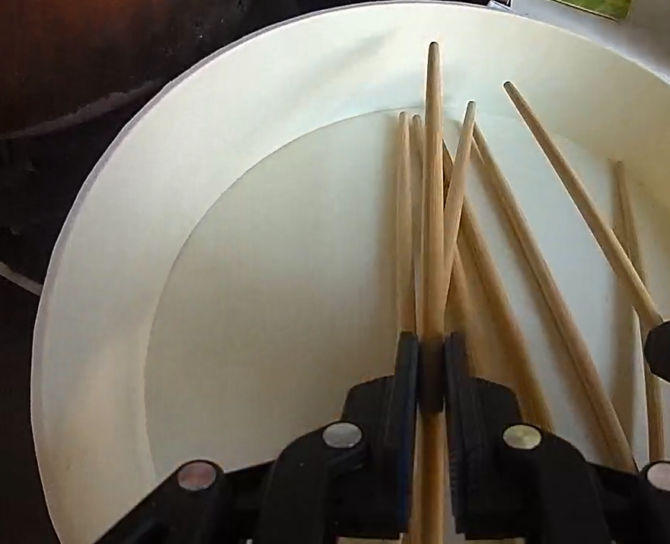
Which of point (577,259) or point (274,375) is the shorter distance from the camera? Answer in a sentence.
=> Point (274,375) sits closer.
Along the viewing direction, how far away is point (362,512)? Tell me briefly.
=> Estimated at 7.2 cm.
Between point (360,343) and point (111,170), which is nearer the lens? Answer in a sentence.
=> The nearer one is point (111,170).
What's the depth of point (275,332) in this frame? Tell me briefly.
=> 16.4 cm, roughly.
